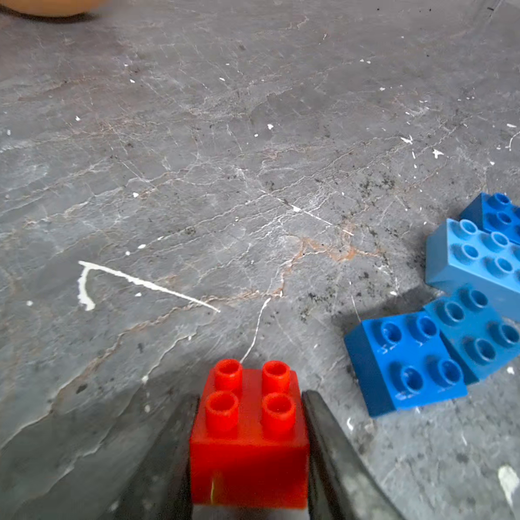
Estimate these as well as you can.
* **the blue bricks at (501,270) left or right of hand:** right
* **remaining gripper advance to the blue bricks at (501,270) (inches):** 2
